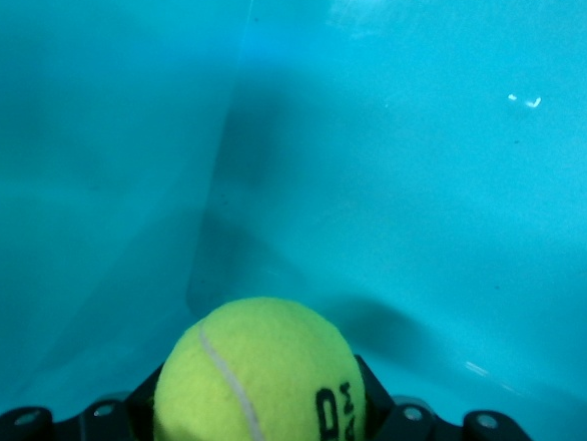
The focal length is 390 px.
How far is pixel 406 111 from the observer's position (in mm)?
150

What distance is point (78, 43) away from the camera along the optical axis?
0.098 meters

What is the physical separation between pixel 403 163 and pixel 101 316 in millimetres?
133

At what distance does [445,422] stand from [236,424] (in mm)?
57

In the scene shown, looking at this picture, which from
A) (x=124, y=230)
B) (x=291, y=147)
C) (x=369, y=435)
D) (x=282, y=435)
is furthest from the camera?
(x=291, y=147)

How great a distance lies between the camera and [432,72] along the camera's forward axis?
143 millimetres

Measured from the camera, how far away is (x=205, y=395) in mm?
93

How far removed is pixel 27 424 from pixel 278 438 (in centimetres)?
6.9

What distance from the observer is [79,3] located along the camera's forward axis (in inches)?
3.66

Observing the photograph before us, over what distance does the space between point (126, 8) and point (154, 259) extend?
9.6cm

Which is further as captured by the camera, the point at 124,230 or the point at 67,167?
the point at 124,230

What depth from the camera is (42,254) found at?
115 millimetres

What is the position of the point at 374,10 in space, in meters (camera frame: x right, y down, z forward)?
(0.030, -0.078, 0.145)

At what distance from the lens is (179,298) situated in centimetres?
19.5

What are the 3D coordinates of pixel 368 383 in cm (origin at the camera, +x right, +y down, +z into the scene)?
(2.4, 5.3, 12.5)

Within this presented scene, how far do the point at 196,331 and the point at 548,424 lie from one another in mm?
154

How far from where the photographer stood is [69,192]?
11.4 cm

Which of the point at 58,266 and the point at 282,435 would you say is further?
the point at 58,266

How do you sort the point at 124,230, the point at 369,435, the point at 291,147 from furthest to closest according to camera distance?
1. the point at 291,147
2. the point at 124,230
3. the point at 369,435

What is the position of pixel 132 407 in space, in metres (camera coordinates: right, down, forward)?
(-0.047, 0.054, 0.111)

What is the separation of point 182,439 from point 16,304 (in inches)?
2.61

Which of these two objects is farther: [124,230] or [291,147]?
[291,147]

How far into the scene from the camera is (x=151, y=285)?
6.66 inches
